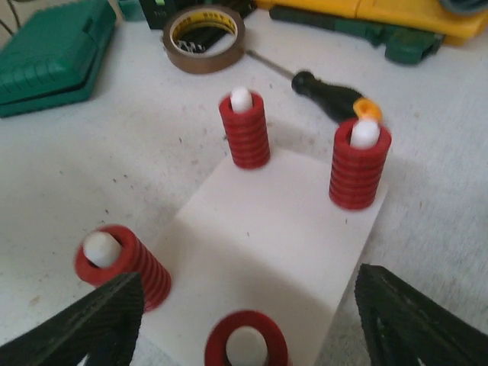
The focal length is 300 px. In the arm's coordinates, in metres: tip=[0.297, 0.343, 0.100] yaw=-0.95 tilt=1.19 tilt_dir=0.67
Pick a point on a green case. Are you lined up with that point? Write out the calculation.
Green case: pixel (53, 72)
Going straight down, the gripper lands at: (251, 306)
Gap right in the picture ≈ -0.209 m
Gap up in the picture ≈ 0.249 m
Picture right, in the arm's axes = (cos(yaw), sin(yaw)) = (cos(-0.95), sin(-0.95)) = (0.582, -0.813)
Picture up, in the arm's axes = (-sin(yaw), cos(yaw)) = (0.813, 0.582)
Move = gap right × picture right + gap up × picture up = -0.209 × (0.582, -0.813) + 0.249 × (0.813, 0.582) = (0.081, 0.315) m
Goal = tip + move = (0.297, 0.343) + (0.081, 0.315) = (0.378, 0.658) m
Length of the move = √(0.081² + 0.315²) = 0.325 m
Lined up (within 0.02 m)? 0.325 ≥ 0.02, so no
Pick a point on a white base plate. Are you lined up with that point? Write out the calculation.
White base plate: pixel (261, 242)
Going straight down, the gripper lands at: (251, 306)
Gap right in the picture ≈ 0.002 m
Gap up in the picture ≈ 0.055 m
Picture right, in the arm's axes = (cos(yaw), sin(yaw)) = (cos(-0.95), sin(-0.95)) = (0.582, -0.813)
Picture up, in the arm's axes = (-sin(yaw), cos(yaw)) = (0.813, 0.582)
Move = gap right × picture right + gap up × picture up = 0.002 × (0.582, -0.813) + 0.055 × (0.813, 0.582) = (0.046, 0.030) m
Goal = tip + move = (0.297, 0.343) + (0.046, 0.030) = (0.343, 0.373) m
Length of the move = √(0.046² + 0.030²) = 0.055 m
Lined up (within 0.02 m)? 0.055 ≥ 0.02, so no
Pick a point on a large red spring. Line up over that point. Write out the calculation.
Large red spring: pixel (356, 171)
Going straight down, the gripper lands at: (251, 306)
Gap right in the picture ≈ 0.056 m
Gap up in the picture ≈ 0.072 m
Picture right, in the arm's axes = (cos(yaw), sin(yaw)) = (cos(-0.95), sin(-0.95)) = (0.582, -0.813)
Picture up, in the arm's axes = (-sin(yaw), cos(yaw)) = (0.813, 0.582)
Move = gap right × picture right + gap up × picture up = 0.056 × (0.582, -0.813) + 0.072 × (0.813, 0.582) = (0.091, -0.004) m
Goal = tip + move = (0.297, 0.343) + (0.091, -0.004) = (0.388, 0.339) m
Length of the move = √(0.091² + (-0.004)²) = 0.091 m
Lined up before the move (within 0.02 m)? 0.091 ≥ 0.02, so no
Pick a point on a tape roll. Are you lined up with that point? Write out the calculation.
Tape roll: pixel (192, 18)
Going straight down, the gripper lands at: (251, 306)
Gap right in the picture ≈ -0.072 m
Gap up in the picture ≈ 0.353 m
Picture right, in the arm's axes = (cos(yaw), sin(yaw)) = (cos(-0.95), sin(-0.95)) = (0.582, -0.813)
Picture up, in the arm's axes = (-sin(yaw), cos(yaw)) = (0.813, 0.582)
Move = gap right × picture right + gap up × picture up = -0.072 × (0.582, -0.813) + 0.353 × (0.813, 0.582) = (0.245, 0.264) m
Goal = tip + move = (0.297, 0.343) + (0.245, 0.264) = (0.542, 0.607) m
Length of the move = √(0.245² + 0.264²) = 0.360 m
Lined up (within 0.02 m)? 0.360 ≥ 0.02, so no
